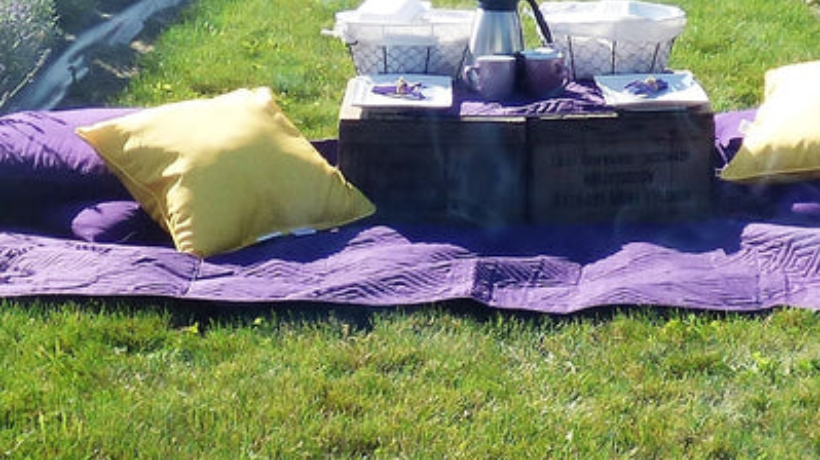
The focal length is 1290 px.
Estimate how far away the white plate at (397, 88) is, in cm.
484.4
